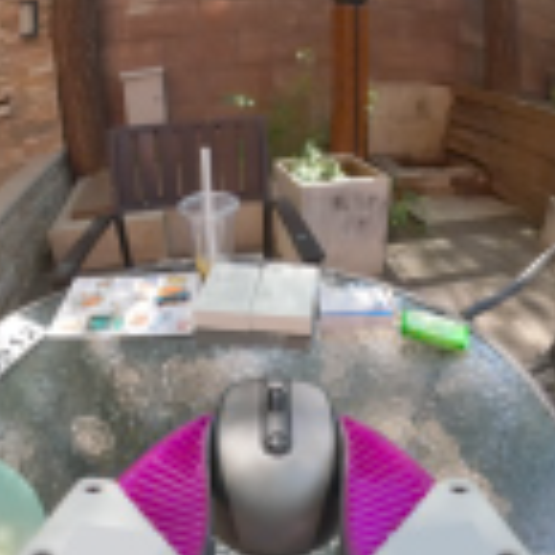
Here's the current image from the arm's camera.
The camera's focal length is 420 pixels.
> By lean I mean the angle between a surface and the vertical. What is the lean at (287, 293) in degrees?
88
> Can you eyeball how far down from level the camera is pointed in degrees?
31
